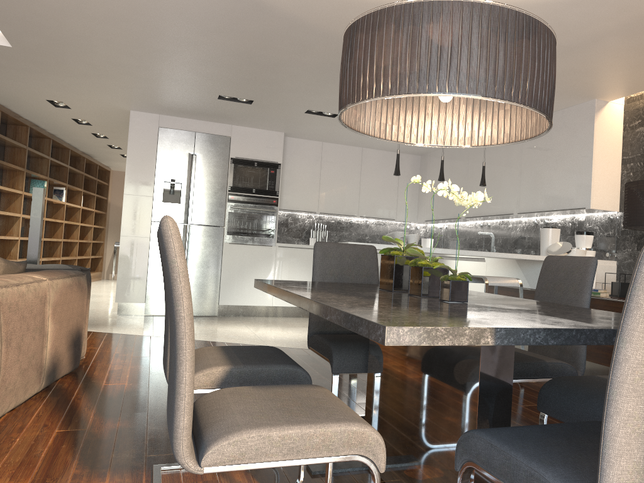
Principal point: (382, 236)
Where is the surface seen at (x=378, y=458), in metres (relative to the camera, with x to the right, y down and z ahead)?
(-0.01, 0.55, 1.38)

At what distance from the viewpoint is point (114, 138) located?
867cm

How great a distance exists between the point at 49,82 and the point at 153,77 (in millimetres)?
1295

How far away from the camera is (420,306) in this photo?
1.65m

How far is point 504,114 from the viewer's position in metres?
1.92

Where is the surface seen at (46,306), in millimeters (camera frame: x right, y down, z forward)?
(-1855, 390, 3054)

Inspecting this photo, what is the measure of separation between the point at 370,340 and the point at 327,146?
5.88 meters

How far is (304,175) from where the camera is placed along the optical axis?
7.86 metres

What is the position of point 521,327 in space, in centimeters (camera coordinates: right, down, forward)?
(31, 21, 125)

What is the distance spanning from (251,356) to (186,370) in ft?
3.01

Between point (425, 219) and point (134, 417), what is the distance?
5.87 m

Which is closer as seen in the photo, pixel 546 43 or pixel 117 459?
pixel 546 43

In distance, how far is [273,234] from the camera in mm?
7434

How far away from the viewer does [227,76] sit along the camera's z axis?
5.19m

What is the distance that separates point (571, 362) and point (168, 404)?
1.88 meters

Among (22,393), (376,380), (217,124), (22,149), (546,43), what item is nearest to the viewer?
(546,43)

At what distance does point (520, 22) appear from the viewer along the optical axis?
1767mm

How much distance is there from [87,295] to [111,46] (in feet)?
6.88

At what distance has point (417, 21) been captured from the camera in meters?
1.74

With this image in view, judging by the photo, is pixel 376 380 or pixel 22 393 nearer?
pixel 376 380

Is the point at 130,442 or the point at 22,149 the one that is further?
the point at 22,149

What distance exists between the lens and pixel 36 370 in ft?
9.66

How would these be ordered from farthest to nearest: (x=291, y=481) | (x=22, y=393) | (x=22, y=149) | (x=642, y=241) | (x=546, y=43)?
(x=22, y=149), (x=642, y=241), (x=22, y=393), (x=291, y=481), (x=546, y=43)
